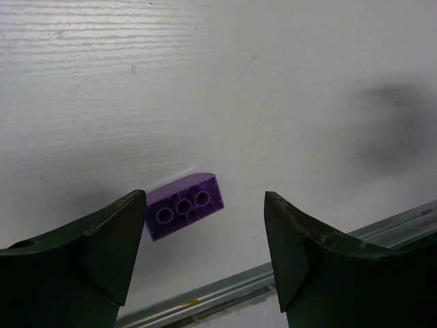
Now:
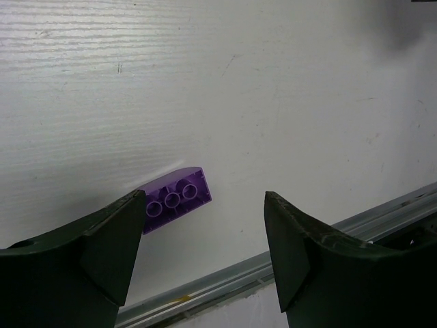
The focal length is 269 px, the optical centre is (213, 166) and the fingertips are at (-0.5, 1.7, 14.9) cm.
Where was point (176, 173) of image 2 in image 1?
[188, 178]
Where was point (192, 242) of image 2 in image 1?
[203, 248]
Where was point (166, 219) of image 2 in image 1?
[177, 226]
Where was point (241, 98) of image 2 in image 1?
[258, 102]
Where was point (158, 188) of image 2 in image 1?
[169, 194]
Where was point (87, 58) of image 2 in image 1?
[100, 59]
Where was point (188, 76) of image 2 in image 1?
[203, 79]
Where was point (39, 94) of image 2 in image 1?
[51, 97]
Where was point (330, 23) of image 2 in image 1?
[357, 22]
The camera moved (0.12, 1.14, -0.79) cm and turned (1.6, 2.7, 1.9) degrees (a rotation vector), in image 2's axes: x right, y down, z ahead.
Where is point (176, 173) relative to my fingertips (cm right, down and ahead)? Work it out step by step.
Same point in image 1: (188, 178)
Lens distortion: small
Corrected for the turn = (188, 178) rotated by (-1.6, -2.7, -1.9) degrees = (176, 187)
Disparity in y = 187 - 173 = 14 px
Pixels from centre = 187 - 166 = 21 px
Depth = (focal length × move down - pixels from centre × move ahead) / disparity = (269 × 1.14 - 21 × (-0.79)) / 14 = (306.66 - (-16.59)) / 14 = 323.25 / 14 = 23.1 cm
Right of the camera = (x - centre x) × depth / focal length = (176 - 213) × 23.1 / 269 = -3.2 cm
Down from the camera = (y - centre y) × depth / focal length = (173 - 166) × 23.1 / 269 = 0.6 cm
Offset = (right, down, depth) - fingertips = (-3.2, 0.6, 23.1) - (-0.5, 1.7, 14.9) = (-2.7, -1.1, 8.2) cm
Would the fingertips close on that exact spot? no
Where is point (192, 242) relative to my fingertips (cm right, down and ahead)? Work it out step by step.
Same point in image 1: (203, 248)
Lens distortion: small
Corrected for the turn = (203, 248) rotated by (-1.6, -2.7, -1.9) degrees = (193, 257)
Disparity in y = 257 - 242 = 15 px
Pixels from centre = 257 - 166 = 91 px
Depth = (focal length × move down - pixels from centre × move ahead) / disparity = (269 × 1.14 - 91 × (-0.79)) / 15 = (306.66 - (-71.89)) / 15 = 378.55 / 15 = 25.2 cm
Right of the camera = (x - centre x) × depth / focal length = (192 - 213) × 25.2 / 269 = -2.0 cm
Down from the camera = (y - centre y) × depth / focal length = (242 - 166) × 25.2 / 269 = 7.1 cm
Offset = (right, down, depth) - fingertips = (-2.0, 7.1, 25.2) - (-0.5, 1.7, 14.9) = (-1.5, 5.4, 10.3) cm
Would the fingertips close on that exact spot? no
